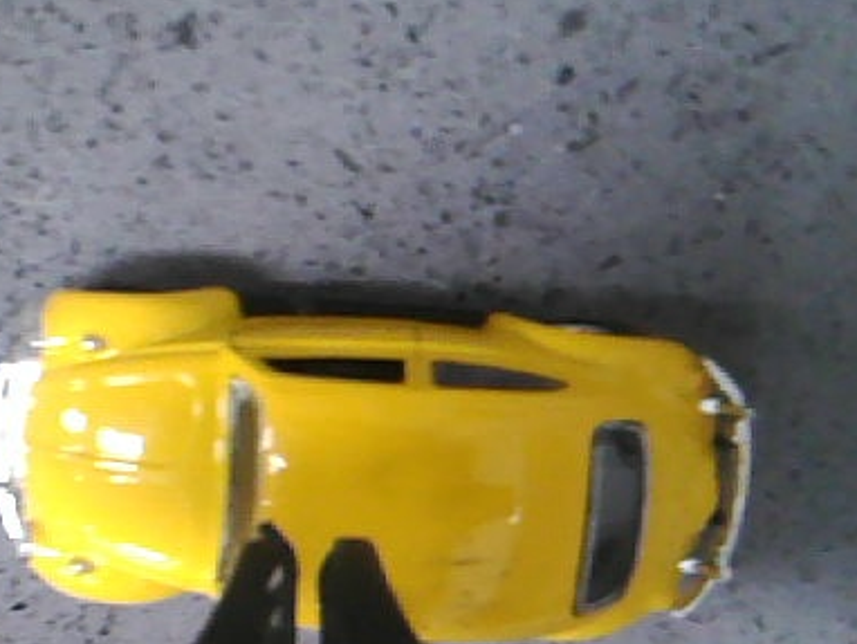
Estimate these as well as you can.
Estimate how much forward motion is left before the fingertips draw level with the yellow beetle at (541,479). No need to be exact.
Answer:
Still 3 cm.
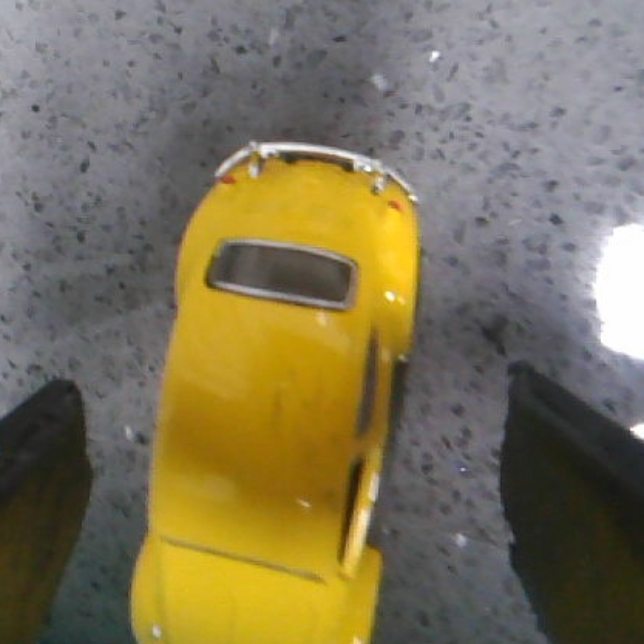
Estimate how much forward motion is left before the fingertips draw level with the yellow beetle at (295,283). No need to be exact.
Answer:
Still 2 cm.
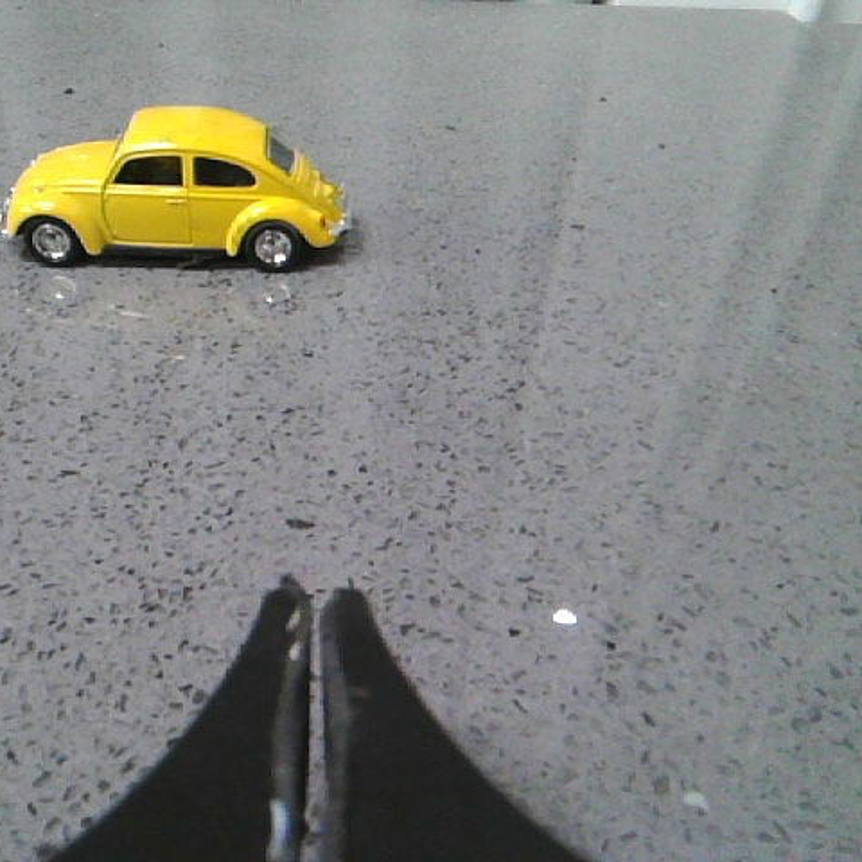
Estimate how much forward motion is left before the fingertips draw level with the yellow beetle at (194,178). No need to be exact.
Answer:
Still 18 cm.
